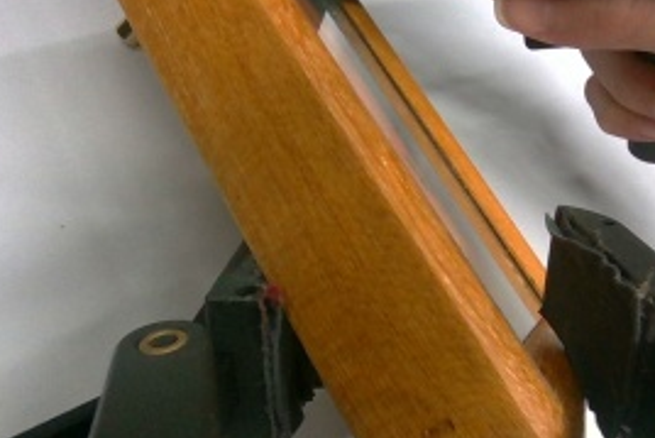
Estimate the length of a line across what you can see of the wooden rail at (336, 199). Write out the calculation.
True size: about 2.6 cm
Edge pixels: (251, 249), (401, 162)
Size in pixels = sqrt((401 - 251)^2 + (249 - 162)^2) = 173 px
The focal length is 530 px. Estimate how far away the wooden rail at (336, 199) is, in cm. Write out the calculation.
Distance = focal length * true size / size in pixels = 530 * 2.6 / 173 = 8.0 cm
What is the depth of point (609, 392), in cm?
8.0
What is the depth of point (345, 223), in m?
0.08
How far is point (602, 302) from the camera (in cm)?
8.1
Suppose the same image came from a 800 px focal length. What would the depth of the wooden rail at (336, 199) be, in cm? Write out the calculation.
Distance = focal length * true size / size in pixels = 800 * 2.6 / 173 = 12.0 cm
